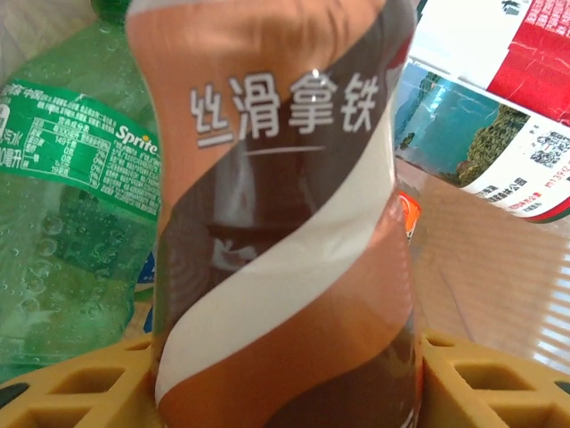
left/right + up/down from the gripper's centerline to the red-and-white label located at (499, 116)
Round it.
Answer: 6 cm right, 6 cm up
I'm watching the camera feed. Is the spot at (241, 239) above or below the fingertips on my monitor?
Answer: above
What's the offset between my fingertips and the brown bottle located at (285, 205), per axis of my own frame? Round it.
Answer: 0 cm left, 5 cm up, 2 cm back
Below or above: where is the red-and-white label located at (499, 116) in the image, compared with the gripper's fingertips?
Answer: above
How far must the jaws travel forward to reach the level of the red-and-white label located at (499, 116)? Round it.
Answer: 3 cm
